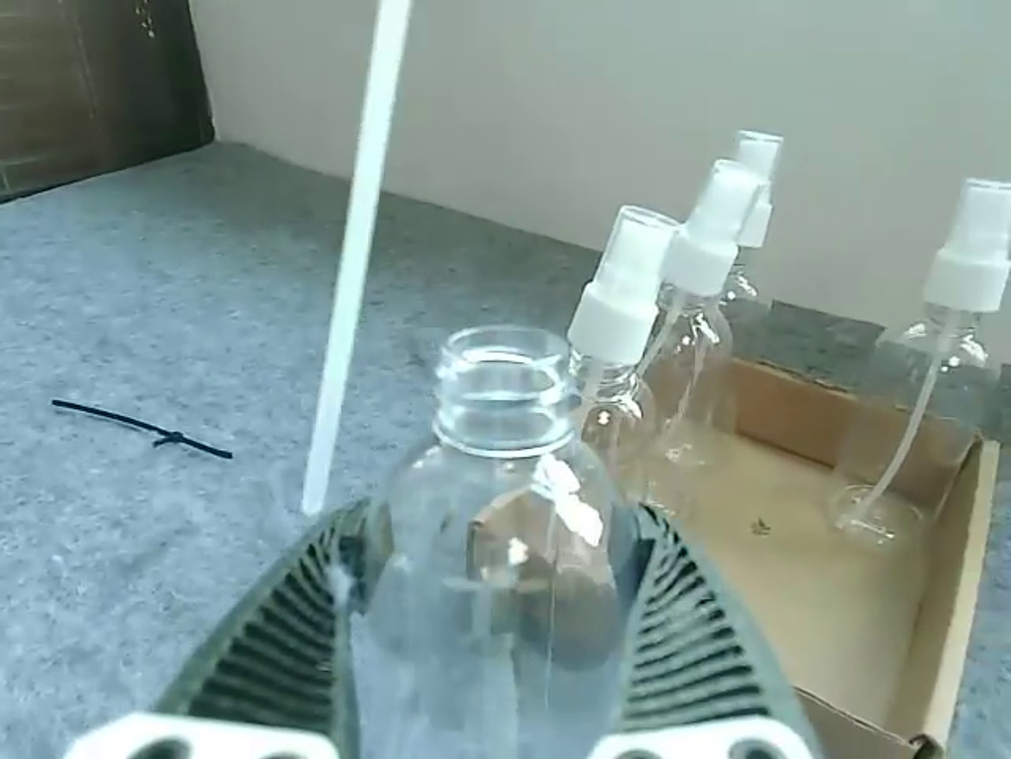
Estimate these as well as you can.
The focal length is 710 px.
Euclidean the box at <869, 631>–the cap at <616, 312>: 6 inches
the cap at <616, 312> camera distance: 8 inches
